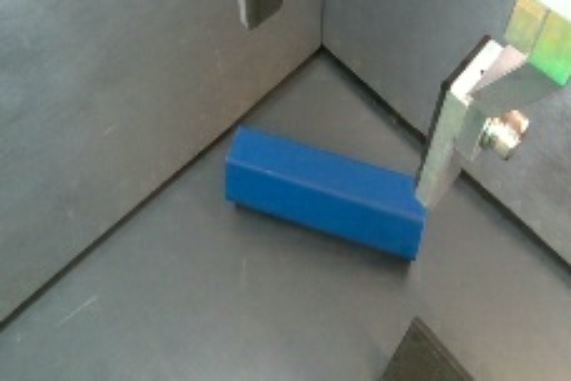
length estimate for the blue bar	14.9cm
